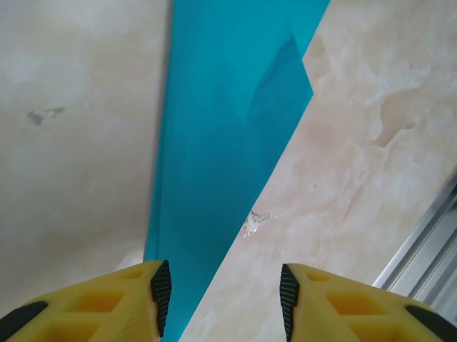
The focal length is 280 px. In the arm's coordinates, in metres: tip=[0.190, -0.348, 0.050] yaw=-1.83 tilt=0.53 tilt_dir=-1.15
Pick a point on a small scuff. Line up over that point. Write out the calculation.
Small scuff: pixel (38, 117)
Where the gripper would land: (192, 240)
Gap right in the image ≈ -0.056 m
Gap up in the image ≈ 0.052 m
Image right, in the arm's axes = (cos(yaw), sin(yaw)) = (cos(-1.83), sin(-1.83)) = (-0.256, -0.967)
Image up, in the arm's axes = (-sin(yaw), cos(yaw)) = (0.967, -0.256)
Move = gap right × image right + gap up × image up = -0.056 × (-0.256, -0.967) + 0.052 × (0.967, -0.256) = (0.065, 0.041) m
New position = tip + move = (0.190, -0.348) + (0.065, 0.041) = (0.255, -0.307) m
Distance to move = √(0.065² + 0.041²) = 0.077 m
Lined up before the move (within 0.02 m)? 0.077 ≥ 0.02, so no
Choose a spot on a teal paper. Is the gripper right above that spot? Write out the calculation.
Teal paper: pixel (238, 95)
Where the gripper would land: (192, 240)
Gap right in the image ≈ 0.021 m
Gap up in the image ≈ 0.065 m
Image right, in the arm's axes = (cos(yaw), sin(yaw)) = (cos(-1.83), sin(-1.83)) = (-0.256, -0.967)
Image up, in the arm's axes = (-sin(yaw), cos(yaw)) = (0.967, -0.256)
Move = gap right × image right + gap up × image up = 0.021 × (-0.256, -0.967) + 0.065 × (0.967, -0.256) = (0.057, -0.037) m
New position = tip + move = (0.190, -0.348) + (0.057, -0.037) = (0.247, -0.385) m
Distance to move = √(0.057² + (-0.037)²) = 0.068 m
Lined up (within 0.02 m)? 0.068 ≥ 0.02, so no
